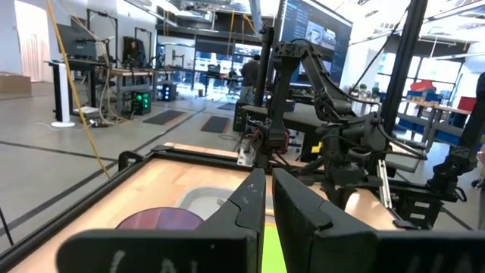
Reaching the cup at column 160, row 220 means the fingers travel one hundred four millimetres left, one hundred twenty-two millimetres down and one hundred twenty-eight millimetres forward.
